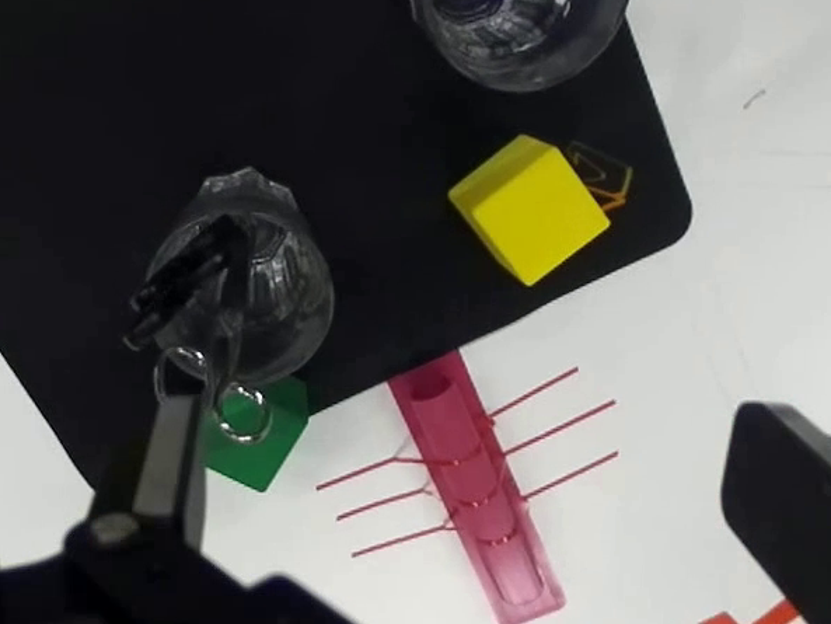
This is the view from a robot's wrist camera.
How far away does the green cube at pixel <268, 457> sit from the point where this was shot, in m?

Roughly 0.497 m.

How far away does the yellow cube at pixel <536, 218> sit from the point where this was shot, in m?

Roughly 0.458 m.

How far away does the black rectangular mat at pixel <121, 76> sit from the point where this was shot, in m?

Roughly 0.480 m.

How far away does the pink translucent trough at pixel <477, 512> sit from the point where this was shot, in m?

Roughly 0.549 m.

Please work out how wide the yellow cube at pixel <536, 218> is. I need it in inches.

Roughly 2.1 in.

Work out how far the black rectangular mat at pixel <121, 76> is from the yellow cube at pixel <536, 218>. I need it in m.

Roughly 0.215 m.

